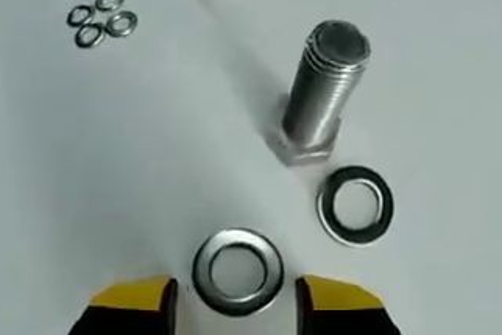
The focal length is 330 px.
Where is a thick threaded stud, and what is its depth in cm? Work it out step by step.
Location: (321, 92)
Opposite edges: (294, 80), (349, 98)
Size in the image = sqrt((349 - 294)**2 + (98 - 80)**2) = 58 px
Physical size ~ 1.9 cm
Depth = focal length * physical size / size in the image = 330 * 1.9 / 58 = 10.8 cm
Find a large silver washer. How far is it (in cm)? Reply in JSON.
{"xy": [240, 273], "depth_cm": 12.4}
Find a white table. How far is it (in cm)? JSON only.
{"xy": [480, 42], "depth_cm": 17.1}
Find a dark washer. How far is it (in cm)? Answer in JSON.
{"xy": [356, 204], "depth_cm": 13.4}
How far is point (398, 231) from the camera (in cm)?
12.8
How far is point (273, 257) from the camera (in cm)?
12.6
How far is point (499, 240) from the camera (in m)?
0.121
